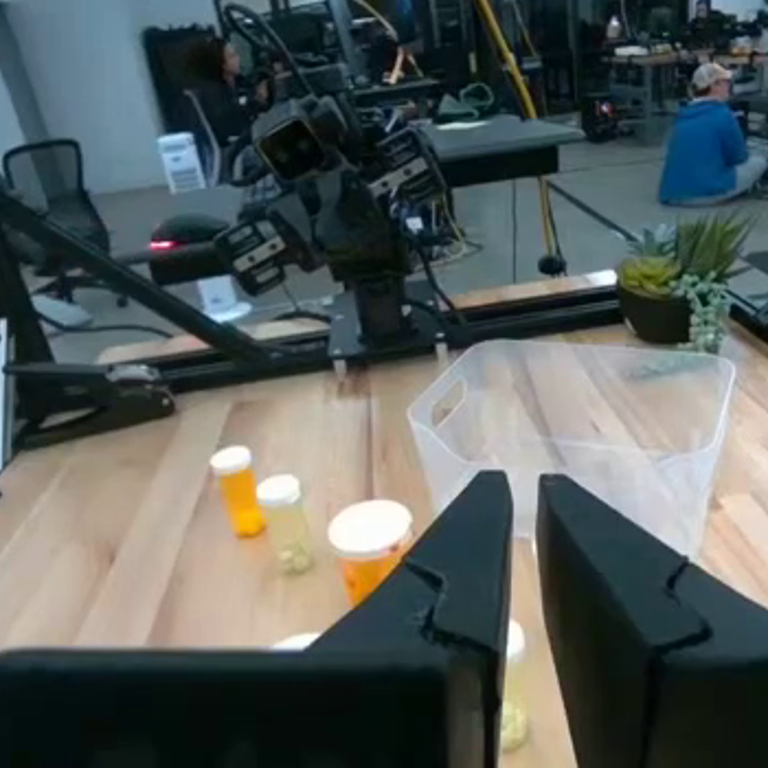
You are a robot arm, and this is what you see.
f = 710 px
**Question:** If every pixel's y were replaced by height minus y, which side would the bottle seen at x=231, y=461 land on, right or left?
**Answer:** Left

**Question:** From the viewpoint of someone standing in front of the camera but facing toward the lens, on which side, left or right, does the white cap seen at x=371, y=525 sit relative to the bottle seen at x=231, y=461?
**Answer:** Left

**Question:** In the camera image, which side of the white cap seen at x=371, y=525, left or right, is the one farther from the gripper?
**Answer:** Left

